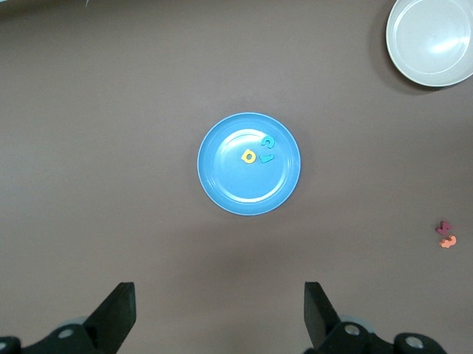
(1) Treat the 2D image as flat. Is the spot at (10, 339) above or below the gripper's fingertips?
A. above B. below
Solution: B. below
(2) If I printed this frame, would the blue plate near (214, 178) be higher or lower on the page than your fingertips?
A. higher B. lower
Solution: A. higher
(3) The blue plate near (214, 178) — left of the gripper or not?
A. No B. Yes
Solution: B. Yes
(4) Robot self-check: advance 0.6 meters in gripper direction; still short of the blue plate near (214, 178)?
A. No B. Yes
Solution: A. No
